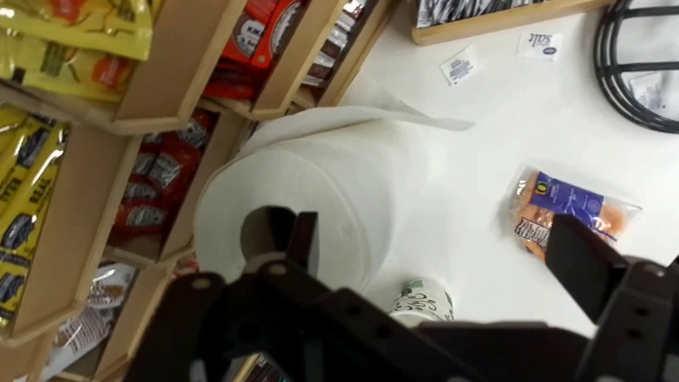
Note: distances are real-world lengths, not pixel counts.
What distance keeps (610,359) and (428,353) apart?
0.103 feet

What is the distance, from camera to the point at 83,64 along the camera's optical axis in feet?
0.658

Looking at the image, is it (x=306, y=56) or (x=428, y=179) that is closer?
(x=306, y=56)

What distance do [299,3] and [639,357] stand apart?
302mm

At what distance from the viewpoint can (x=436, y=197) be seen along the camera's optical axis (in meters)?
0.478

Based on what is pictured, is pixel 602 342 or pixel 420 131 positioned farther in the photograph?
pixel 420 131

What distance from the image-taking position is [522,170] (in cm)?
44.4

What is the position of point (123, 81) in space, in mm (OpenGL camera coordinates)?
(-107, 55, -214)

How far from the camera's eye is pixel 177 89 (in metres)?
0.235

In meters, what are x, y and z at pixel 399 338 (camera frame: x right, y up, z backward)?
(0.011, -0.028, -0.082)

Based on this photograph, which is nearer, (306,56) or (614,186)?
(306,56)

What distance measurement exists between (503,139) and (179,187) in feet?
1.063

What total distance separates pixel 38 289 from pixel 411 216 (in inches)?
13.77

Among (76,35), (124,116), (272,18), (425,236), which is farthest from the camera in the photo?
(425,236)

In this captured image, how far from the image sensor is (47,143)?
253 mm

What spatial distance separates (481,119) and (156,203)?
0.335 m

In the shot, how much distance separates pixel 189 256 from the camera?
562 millimetres

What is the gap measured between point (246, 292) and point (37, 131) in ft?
0.698

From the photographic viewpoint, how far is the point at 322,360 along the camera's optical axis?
98 mm

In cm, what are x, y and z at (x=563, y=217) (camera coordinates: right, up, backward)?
(8.0, -1.0, -15.0)

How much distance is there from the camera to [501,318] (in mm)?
483

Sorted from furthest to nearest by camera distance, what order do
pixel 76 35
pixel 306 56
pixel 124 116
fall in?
pixel 306 56 > pixel 124 116 > pixel 76 35

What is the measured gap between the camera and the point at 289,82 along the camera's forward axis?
354 millimetres
